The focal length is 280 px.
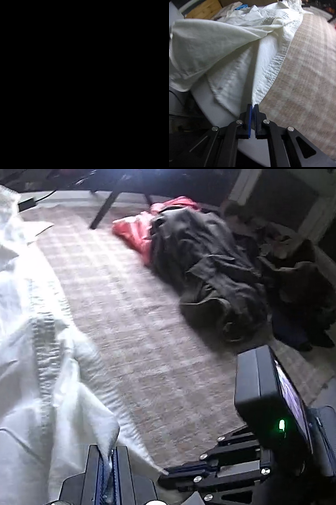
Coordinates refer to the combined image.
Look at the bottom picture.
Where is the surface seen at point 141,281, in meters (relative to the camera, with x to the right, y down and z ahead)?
(-0.042, -0.093, 0.452)

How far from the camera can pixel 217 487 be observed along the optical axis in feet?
0.638

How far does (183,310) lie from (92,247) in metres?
0.203

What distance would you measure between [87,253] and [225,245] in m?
0.264

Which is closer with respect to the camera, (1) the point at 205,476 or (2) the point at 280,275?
(1) the point at 205,476

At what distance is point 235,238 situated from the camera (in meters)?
0.558

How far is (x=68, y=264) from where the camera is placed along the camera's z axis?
1.385ft

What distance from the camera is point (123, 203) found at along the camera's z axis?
66.4cm

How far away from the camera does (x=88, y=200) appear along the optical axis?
0.619 m

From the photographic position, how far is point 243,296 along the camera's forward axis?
46.9cm

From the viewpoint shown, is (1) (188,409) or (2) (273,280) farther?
(2) (273,280)

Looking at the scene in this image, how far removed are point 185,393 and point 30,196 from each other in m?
0.574

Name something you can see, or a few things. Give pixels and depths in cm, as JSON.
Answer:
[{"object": "checked beige cloth", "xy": [140, 310], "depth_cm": 40.5}]

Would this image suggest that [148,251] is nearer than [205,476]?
No

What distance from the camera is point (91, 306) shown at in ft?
1.238

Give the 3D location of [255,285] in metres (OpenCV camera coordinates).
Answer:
(0.171, -0.103, 0.513)

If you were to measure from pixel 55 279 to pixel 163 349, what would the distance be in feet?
0.641

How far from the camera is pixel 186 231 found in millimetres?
488
